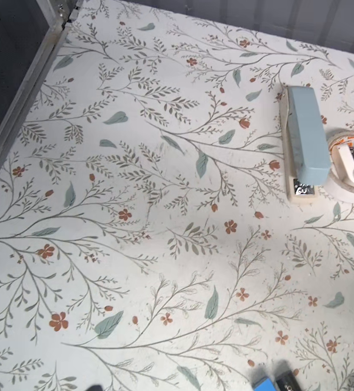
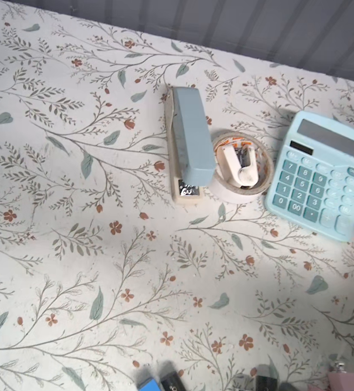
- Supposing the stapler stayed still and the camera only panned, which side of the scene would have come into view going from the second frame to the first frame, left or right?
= left
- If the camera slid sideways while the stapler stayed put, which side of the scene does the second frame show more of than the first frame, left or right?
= right
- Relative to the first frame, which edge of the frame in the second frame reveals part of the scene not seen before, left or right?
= right
